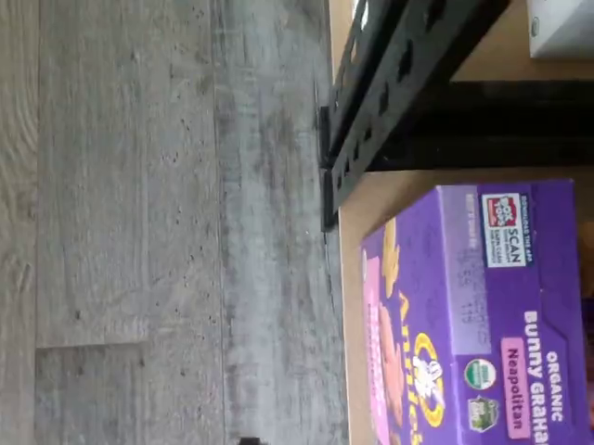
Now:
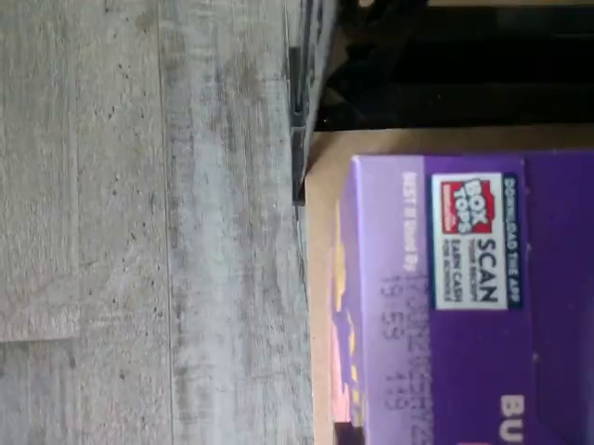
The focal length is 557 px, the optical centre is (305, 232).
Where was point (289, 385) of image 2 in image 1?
[320, 380]
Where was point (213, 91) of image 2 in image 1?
[258, 140]
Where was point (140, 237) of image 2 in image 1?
[198, 258]
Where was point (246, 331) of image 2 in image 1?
[284, 335]
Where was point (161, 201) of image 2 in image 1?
[214, 229]
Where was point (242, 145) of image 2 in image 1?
[281, 183]
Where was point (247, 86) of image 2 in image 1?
[284, 137]
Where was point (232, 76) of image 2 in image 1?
[273, 128]
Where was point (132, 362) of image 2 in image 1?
[191, 361]
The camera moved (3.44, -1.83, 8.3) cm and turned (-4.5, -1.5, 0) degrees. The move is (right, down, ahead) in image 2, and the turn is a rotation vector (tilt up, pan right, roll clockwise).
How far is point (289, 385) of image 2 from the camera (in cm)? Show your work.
Same point in image 1: (320, 380)
Lens distortion: small
Corrected for the turn = (320, 380) rotated by (4.5, 1.5, 0) degrees = (334, 334)
Parallax in y = 334 - 385 = -51 px
Pixels from centre = 334 - 232 = 102 px
Depth = (focal length * move down - pixels from centre * move ahead) / parallax = (557 * (-1.83) - 102 * 8.3) / (-51) = (-1019.31 - 846.6) / (-51) = -1865.91 / (-51) = 36.6 cm
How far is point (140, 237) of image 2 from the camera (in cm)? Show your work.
Same point in image 1: (198, 258)
Lens distortion: small
Corrected for the turn = (198, 258) rotated by (4.5, 1.5, 0) degrees = (213, 214)
Parallax in x = 213 - 140 = 73 px
Pixels from centre = 213 - 305 = -92 px
Depth = (focal length * move right - pixels from centre * move ahead) / parallax = (557 * 3.44 - (-92) * 8.3) / 73 = (1916.08 - (-763.6)) / 73 = 2679.68 / 73 = 36.7 cm
